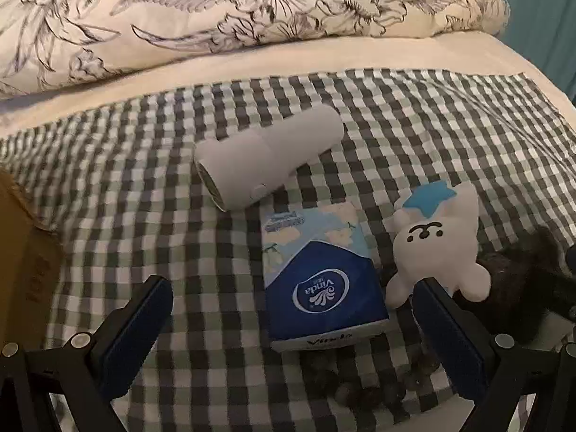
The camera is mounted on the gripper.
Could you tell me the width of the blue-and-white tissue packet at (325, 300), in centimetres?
Around 5.1 centimetres across.

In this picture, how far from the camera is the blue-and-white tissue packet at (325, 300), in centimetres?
I'd say 12.0 centimetres.

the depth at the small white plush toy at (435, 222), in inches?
The depth is 5.0 inches.

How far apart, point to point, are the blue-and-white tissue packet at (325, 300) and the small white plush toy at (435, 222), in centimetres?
6.4 centimetres

